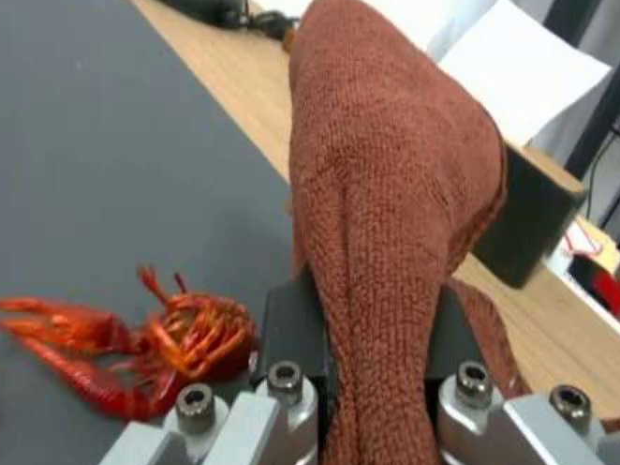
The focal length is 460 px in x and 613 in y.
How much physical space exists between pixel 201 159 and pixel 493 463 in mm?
295

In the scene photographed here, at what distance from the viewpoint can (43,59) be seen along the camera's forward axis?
346 millimetres

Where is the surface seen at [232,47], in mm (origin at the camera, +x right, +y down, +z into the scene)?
(-91, -163, 548)

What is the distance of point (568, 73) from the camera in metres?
0.47

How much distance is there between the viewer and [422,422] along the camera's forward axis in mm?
87

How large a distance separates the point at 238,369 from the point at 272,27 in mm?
498

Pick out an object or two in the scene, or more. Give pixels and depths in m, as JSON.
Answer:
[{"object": "shrimp", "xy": [184, 339], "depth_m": 0.183}, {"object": "towel", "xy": [380, 168], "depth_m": 0.119}]

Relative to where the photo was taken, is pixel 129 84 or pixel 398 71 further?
pixel 129 84

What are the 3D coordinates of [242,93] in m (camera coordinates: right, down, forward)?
(-0.068, -0.104, 0.465)

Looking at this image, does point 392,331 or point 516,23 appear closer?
point 392,331

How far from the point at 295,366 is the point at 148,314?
151mm

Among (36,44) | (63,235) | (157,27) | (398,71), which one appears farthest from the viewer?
(157,27)

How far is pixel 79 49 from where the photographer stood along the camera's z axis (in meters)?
0.38

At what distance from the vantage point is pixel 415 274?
10.5 cm

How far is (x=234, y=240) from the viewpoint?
11.42 inches

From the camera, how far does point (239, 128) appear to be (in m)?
0.40

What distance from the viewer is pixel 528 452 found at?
66mm

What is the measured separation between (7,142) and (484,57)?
1.444ft
